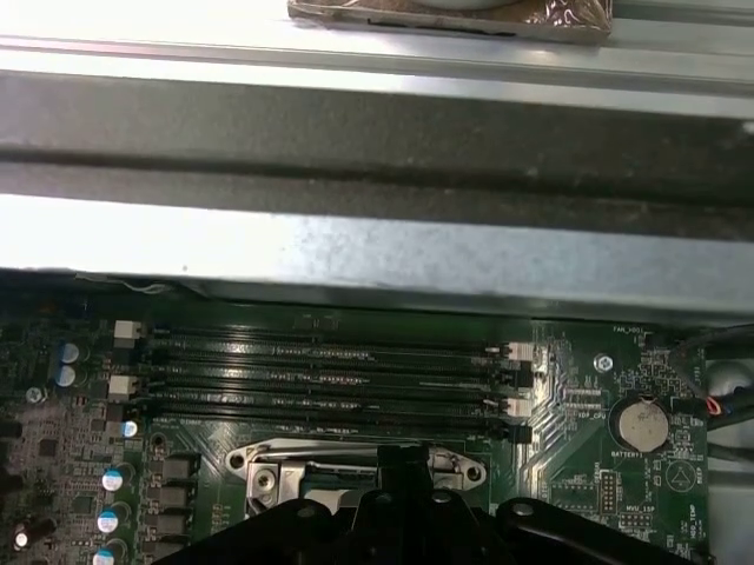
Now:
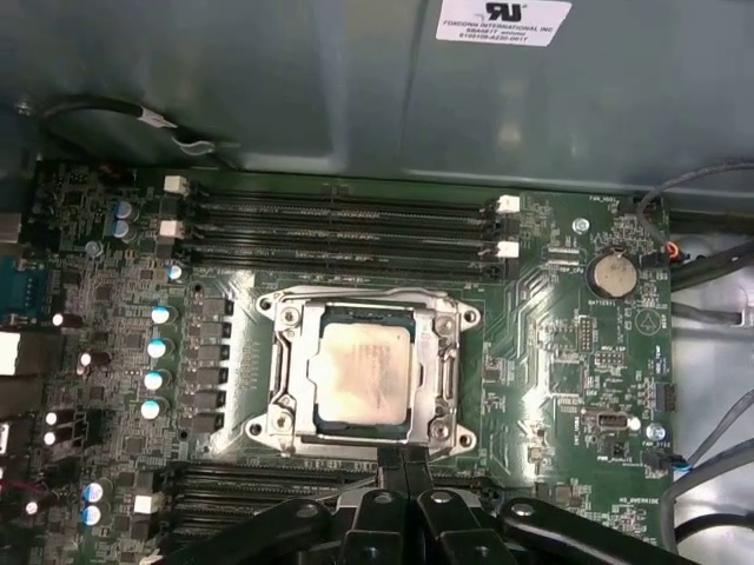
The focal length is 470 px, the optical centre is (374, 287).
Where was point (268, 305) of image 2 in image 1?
[239, 461]
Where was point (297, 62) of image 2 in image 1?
hidden
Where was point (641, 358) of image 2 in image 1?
[673, 520]
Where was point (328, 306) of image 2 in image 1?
[308, 466]
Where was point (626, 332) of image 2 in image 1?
[655, 489]
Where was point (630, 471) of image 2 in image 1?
out of view
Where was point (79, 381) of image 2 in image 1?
[17, 555]
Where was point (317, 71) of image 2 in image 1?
hidden
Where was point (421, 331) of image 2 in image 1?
hidden
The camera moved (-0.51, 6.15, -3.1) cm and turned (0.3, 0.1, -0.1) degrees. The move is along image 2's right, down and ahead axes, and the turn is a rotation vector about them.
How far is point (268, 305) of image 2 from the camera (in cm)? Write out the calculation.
Same point in image 1: (239, 461)
Lens distortion: small
With the camera's turn undone = (239, 461) rotated by (-0.3, -0.1, 0.1) degrees = (238, 464)
Parallax in y = 464 - 305 = 159 px
Pixels from centre = 464 - 287 = 177 px
Depth = (focal length × move down - pixels from centre × move ahead) / parallax = (470 × 6.15 - 177 × (-3.1)) / 159 = (2890.5 - (-548.7)) / 159 = 3439.2 / 159 = 21.6 cm
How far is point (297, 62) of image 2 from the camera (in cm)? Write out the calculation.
Same point in image 1: hidden, so can't triangulate
Estimated depth ≈ 13.9 cm
